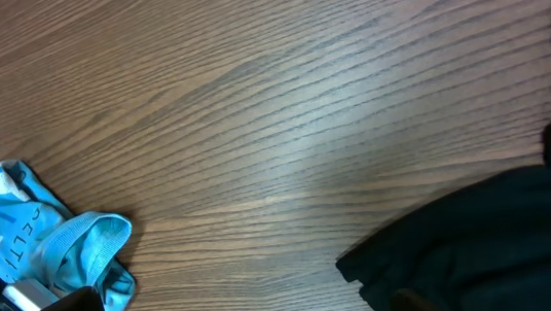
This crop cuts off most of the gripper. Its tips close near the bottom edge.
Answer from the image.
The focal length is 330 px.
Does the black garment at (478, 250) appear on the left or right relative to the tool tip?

right

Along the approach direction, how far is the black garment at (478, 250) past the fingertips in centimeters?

13.2

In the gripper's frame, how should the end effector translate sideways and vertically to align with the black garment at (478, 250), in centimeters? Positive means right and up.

17.3, -7.6

